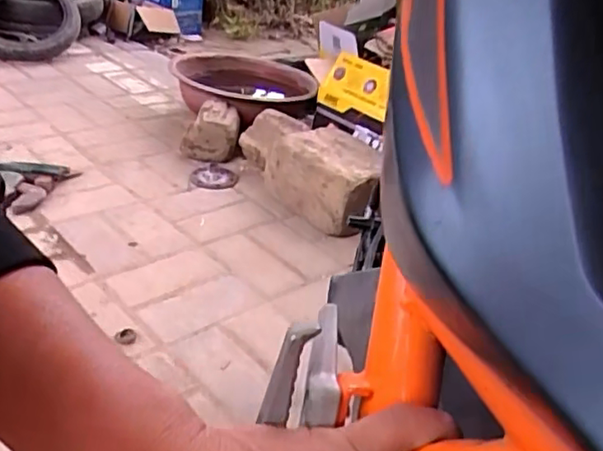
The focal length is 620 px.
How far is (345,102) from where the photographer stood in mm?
1374

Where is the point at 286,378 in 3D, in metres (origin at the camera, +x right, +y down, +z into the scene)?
(-0.007, 0.066, 0.269)

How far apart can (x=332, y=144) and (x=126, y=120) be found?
0.587 metres

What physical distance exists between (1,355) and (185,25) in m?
2.263

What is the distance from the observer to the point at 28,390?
245 millimetres

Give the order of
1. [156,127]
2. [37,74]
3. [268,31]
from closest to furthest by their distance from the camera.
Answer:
[156,127] → [37,74] → [268,31]

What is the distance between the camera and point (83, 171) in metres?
1.335

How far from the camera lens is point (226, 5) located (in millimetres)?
2463

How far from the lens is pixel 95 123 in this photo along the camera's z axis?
1.526 meters

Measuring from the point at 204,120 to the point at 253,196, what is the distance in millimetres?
217

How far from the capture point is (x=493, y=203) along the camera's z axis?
145mm

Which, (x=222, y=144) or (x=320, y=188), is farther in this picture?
(x=222, y=144)

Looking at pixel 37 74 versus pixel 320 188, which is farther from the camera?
pixel 37 74

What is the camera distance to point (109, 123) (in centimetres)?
154.3

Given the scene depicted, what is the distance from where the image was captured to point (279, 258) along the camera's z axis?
117.5 centimetres

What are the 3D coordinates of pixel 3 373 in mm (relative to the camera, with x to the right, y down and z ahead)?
(-118, 58, 245)

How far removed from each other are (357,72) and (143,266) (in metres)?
0.647

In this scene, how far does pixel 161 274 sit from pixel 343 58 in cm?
66.5

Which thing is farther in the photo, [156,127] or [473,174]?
[156,127]

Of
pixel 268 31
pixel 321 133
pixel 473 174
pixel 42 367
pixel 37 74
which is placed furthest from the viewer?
pixel 268 31

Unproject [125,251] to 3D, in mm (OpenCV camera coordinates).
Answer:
(-318, 47, 1122)

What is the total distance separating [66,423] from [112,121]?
1420mm

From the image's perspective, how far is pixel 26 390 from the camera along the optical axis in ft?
0.804
